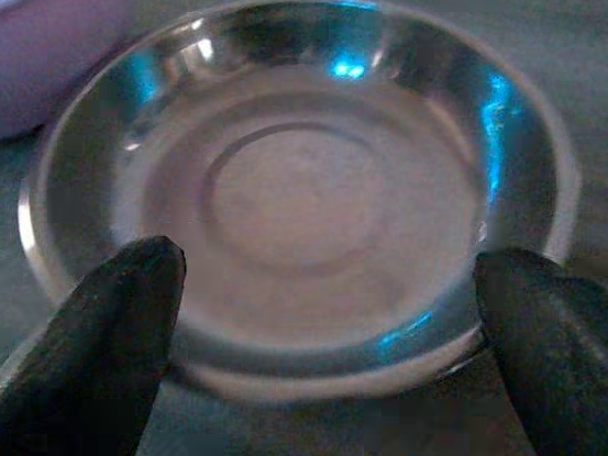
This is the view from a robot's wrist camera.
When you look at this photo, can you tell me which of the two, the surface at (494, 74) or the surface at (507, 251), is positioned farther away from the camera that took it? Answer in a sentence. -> Of the surface at (494, 74) and the surface at (507, 251), the more remote from the camera is the surface at (494, 74).
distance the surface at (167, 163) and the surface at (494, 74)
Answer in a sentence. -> From the surface at (167, 163) to the surface at (494, 74) it is 126 mm.
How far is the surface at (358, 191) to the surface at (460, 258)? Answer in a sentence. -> Measured point to point, the surface at (358, 191) and the surface at (460, 258) are 44 mm apart.
